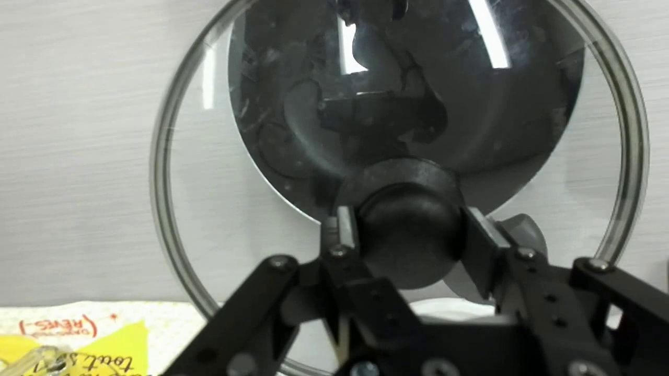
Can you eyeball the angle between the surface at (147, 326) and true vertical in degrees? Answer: 81
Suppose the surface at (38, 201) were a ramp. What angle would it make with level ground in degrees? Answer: 0
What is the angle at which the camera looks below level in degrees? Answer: 72
